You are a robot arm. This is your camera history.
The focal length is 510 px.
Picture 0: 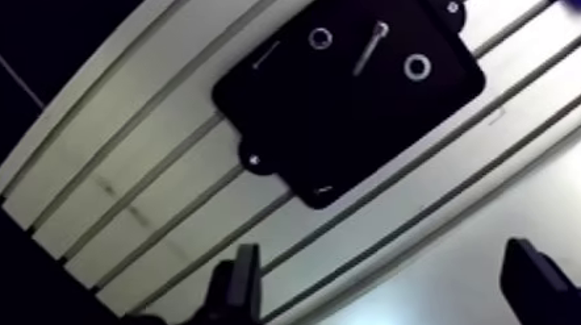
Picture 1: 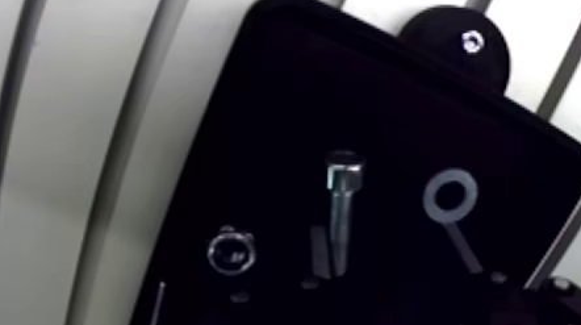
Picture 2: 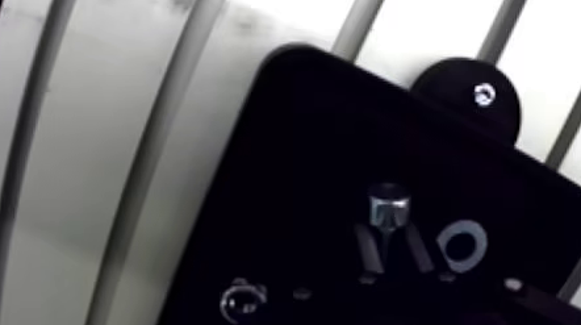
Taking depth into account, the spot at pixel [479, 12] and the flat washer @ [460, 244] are 9 centimetres apart.
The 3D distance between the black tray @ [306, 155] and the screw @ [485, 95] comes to 7 centimetres.
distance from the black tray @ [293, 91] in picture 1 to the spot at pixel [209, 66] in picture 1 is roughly 3 centimetres
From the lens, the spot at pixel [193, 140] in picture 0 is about 47 centimetres away.
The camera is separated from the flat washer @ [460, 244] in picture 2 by 19 centimetres.
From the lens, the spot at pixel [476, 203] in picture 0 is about 48 centimetres away.
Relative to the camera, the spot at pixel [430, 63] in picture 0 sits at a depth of 42 centimetres.
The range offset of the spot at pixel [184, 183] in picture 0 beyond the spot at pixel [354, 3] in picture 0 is 8 centimetres.
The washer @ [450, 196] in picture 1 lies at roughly 19 centimetres from the camera.
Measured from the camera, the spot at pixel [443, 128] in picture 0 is 45 centimetres away.
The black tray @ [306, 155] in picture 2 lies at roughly 17 centimetres from the camera.
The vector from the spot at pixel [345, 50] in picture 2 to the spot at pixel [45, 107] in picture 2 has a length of 11 centimetres.
